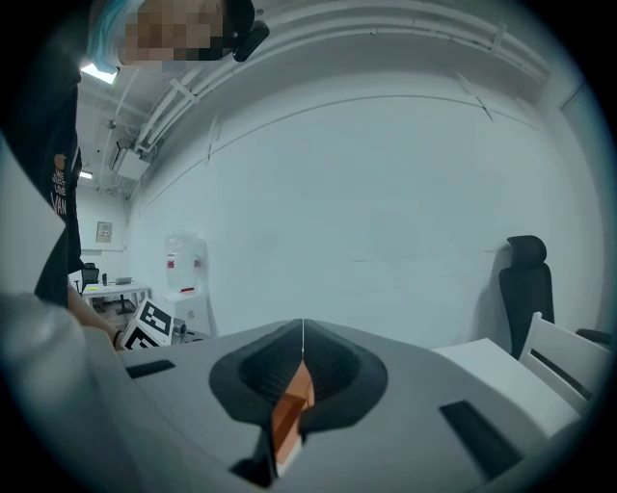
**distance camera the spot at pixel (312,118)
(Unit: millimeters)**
Approximately 808mm

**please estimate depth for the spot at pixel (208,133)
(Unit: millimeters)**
Approximately 1200mm

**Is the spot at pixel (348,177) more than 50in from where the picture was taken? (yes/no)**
No

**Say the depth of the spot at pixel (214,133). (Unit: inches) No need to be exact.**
Approximately 46in

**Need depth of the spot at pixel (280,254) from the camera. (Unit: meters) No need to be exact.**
Approximately 0.82m

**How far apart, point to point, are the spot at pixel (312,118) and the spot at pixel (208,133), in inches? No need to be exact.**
Approximately 50in

